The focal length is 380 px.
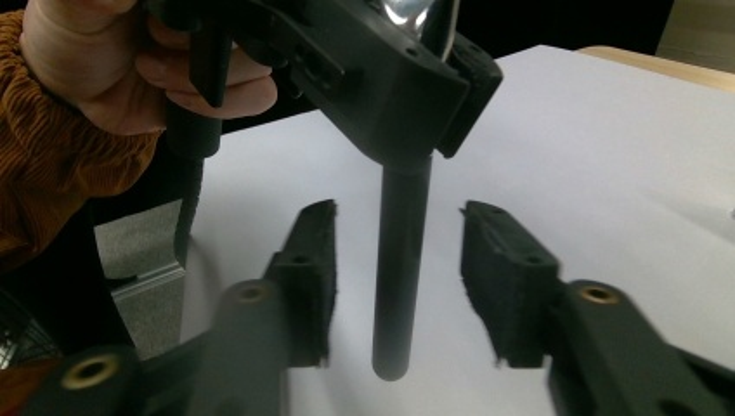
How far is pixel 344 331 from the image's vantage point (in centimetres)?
21.1

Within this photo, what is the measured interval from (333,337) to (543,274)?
16.2cm

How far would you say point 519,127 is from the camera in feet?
1.183

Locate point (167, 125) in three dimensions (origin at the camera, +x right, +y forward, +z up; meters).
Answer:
(-0.090, 0.169, 0.037)

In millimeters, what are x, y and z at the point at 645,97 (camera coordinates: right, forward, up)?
(273, 365, 106)

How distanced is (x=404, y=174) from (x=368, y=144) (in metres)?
0.011

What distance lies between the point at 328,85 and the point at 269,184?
0.934 feet

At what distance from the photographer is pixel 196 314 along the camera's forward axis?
0.787 feet

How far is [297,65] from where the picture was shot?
3.30 inches

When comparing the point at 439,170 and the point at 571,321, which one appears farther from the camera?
the point at 439,170

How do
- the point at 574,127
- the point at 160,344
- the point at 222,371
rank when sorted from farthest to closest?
the point at 160,344
the point at 574,127
the point at 222,371

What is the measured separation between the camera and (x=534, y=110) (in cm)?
38.3

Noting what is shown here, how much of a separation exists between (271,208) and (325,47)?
255mm

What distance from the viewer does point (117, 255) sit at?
141.6 centimetres

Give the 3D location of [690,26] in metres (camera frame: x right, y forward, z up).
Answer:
(1.067, 1.233, 0.593)

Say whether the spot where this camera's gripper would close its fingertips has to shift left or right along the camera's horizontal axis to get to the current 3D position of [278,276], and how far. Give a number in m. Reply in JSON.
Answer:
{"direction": "left", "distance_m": 0.026}

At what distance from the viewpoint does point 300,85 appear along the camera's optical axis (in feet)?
0.286

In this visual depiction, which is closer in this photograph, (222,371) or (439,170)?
(222,371)

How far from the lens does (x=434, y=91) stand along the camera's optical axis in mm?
67

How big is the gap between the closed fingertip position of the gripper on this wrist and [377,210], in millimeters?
182

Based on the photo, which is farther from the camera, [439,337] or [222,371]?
[439,337]

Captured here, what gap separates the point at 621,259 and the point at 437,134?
20.6 centimetres

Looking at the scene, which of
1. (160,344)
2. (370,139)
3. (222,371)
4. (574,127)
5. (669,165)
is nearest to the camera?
(222,371)

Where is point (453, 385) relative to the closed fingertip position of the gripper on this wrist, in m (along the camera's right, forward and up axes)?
(0.032, 0.065, -0.078)

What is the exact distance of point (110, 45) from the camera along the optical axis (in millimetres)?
133

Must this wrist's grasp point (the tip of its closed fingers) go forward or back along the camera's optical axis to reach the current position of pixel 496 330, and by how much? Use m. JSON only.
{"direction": "back", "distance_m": 0.033}

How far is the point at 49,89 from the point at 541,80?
0.452 metres
